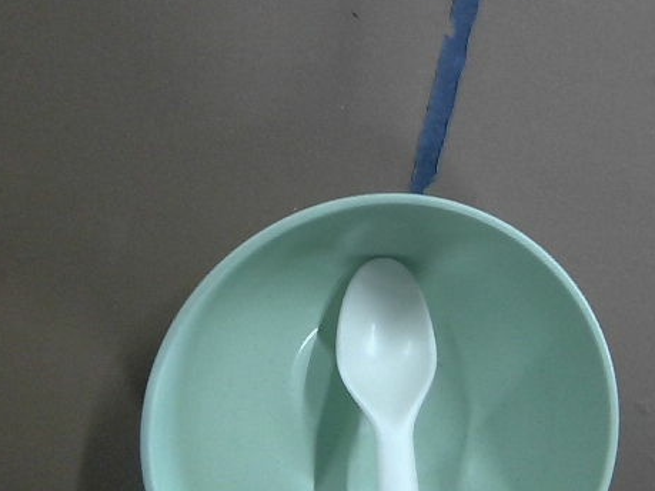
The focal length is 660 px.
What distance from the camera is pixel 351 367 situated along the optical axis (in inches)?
8.47

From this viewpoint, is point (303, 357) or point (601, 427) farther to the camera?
point (303, 357)

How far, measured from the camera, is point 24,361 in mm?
232

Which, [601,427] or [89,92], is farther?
[89,92]

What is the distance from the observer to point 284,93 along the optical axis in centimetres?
23.3

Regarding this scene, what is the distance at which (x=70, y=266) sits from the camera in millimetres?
231

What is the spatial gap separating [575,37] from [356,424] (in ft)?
0.532

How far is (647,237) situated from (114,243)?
0.640ft

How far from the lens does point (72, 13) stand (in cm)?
22.6

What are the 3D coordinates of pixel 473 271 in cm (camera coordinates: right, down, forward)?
(4.8, 0.9, 21.4)

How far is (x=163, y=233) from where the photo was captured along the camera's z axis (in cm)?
23.3

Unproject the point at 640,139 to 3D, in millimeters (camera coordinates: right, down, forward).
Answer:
(118, -40, 244)

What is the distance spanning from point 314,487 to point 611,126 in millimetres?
170

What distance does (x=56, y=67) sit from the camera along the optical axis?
0.227 m

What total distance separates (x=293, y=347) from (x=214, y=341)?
0.029m

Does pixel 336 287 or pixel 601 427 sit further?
pixel 336 287

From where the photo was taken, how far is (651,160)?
0.245 metres

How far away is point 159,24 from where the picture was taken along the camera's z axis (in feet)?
0.750

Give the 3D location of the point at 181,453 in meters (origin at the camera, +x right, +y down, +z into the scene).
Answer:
(-0.044, 0.063, 0.204)

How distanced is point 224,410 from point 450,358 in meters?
0.079

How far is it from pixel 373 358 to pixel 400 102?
0.300ft
